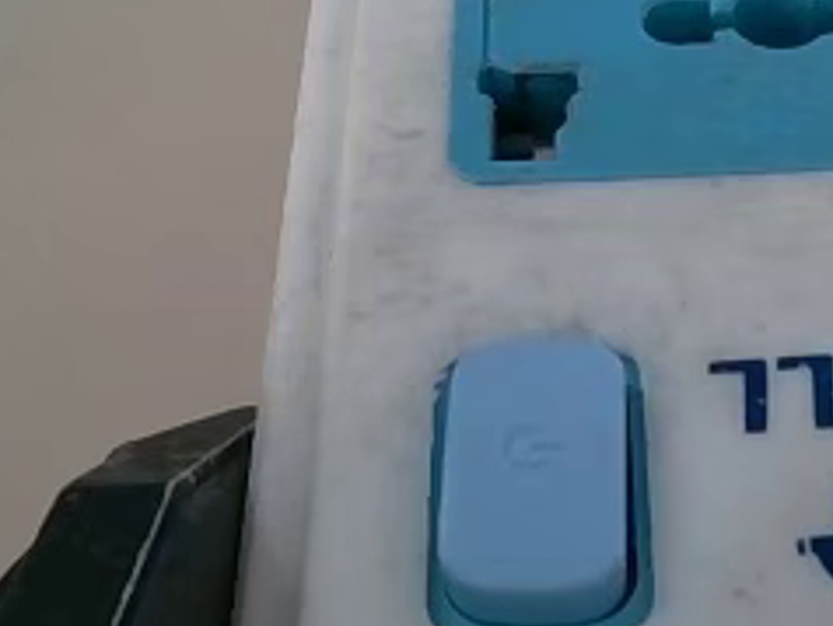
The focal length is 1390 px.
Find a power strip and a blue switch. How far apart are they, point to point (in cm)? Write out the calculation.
Power strip: pixel (719, 582), depth ≈ 7.7 cm
Blue switch: pixel (540, 417), depth ≈ 8.0 cm
Difference in the image plane ≈ 1.3 cm
Depth difference = 8.0 − 7.7 = 0.3 cm
Total distance = √(difference in the image plane² + depth difference²) = √(1.3² + 0.3²) = 1.3 cm
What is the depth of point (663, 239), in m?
0.09
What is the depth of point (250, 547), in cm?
8.0
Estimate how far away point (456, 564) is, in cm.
7.6
